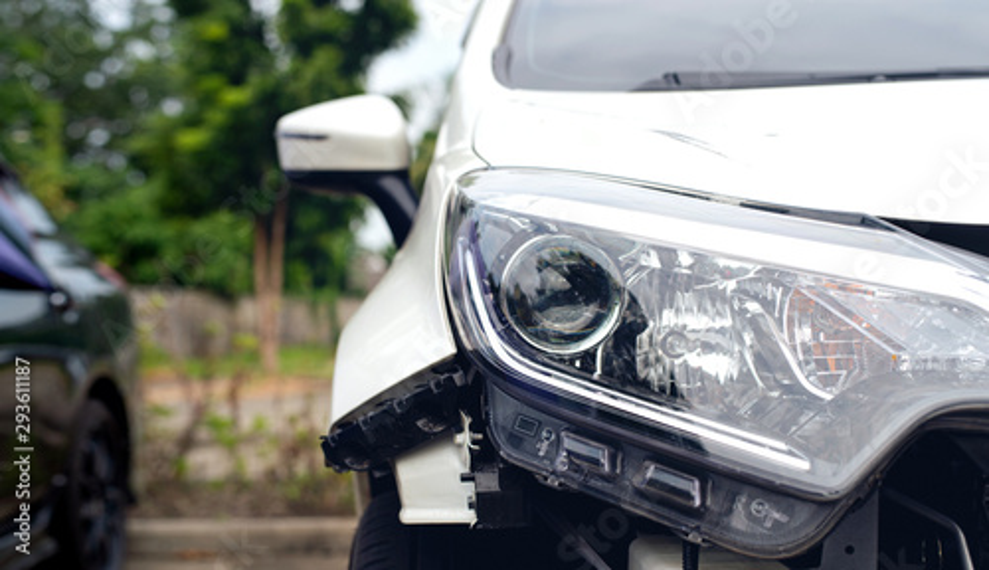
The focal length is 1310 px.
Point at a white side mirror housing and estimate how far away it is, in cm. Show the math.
Pixel: (353, 155)
Edges: (285, 115), (418, 200)
Span in the image = √((418 - 285)² + (200 - 115)²) = 158 px
Real span ≈ 23.2 cm
Distance from the camera = focal length · real span / span in the image = 1310 · 23.2 / 158 = 192.4 cm
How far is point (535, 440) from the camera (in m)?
1.57
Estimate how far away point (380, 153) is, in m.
1.93
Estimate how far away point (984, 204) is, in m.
1.58
